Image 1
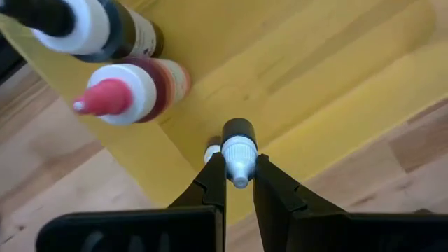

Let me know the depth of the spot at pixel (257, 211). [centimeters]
~8.9 centimeters
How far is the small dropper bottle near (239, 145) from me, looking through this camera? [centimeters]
~10.3 centimeters
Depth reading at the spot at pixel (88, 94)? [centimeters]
~8.1 centimeters
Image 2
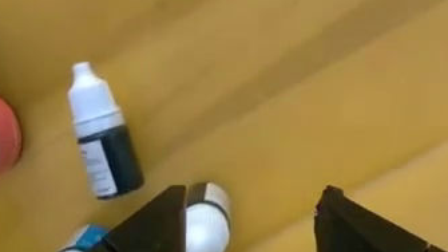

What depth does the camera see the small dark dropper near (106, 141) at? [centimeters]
~15.8 centimeters
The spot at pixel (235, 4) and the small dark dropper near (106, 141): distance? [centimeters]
~7.2 centimeters
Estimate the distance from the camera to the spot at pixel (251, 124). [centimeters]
~17.4 centimeters
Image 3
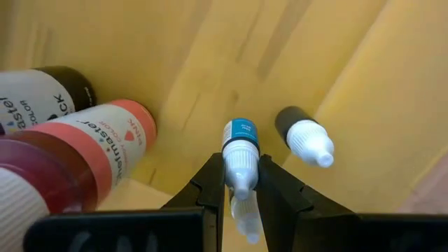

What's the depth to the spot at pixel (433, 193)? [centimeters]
~15.0 centimeters
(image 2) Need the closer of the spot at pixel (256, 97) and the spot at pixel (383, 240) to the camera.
the spot at pixel (383, 240)
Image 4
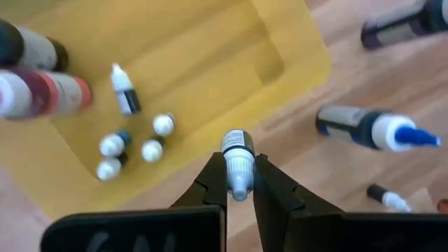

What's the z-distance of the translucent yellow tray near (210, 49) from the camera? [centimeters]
~23.5 centimeters
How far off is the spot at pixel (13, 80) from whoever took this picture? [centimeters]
~13.2 centimeters
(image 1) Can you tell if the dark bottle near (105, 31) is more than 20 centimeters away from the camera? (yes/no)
no
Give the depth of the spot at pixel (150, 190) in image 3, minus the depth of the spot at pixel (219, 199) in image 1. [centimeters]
8.5 centimeters
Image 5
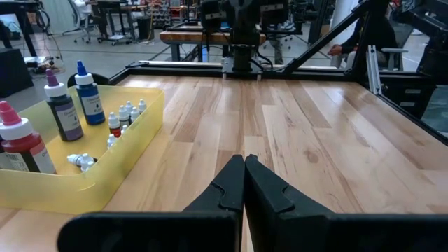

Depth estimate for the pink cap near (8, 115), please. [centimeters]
~25.1 centimeters
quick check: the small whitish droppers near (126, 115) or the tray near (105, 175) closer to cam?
the tray
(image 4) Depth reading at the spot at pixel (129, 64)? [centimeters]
~22.6 centimeters
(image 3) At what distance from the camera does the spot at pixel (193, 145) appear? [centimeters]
~13.9 centimeters
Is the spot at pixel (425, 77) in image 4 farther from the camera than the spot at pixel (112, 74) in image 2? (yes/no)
yes
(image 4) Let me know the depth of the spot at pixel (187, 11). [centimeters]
~22.7 centimeters
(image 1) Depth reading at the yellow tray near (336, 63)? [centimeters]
~18.4 centimeters
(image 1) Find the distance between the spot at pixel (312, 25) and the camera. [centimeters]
~17.7 centimeters
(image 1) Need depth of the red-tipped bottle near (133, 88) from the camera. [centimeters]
~9.6 centimeters
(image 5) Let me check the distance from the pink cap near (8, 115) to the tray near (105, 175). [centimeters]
~12.3 centimeters
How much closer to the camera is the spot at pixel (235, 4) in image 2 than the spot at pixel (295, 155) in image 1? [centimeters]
3.7 centimeters
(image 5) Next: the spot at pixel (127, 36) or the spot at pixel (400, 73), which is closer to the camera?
the spot at pixel (400, 73)
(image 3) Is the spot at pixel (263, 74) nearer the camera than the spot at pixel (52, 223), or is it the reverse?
the spot at pixel (52, 223)
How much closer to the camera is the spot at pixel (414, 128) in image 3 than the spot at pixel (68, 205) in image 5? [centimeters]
12.1 centimeters
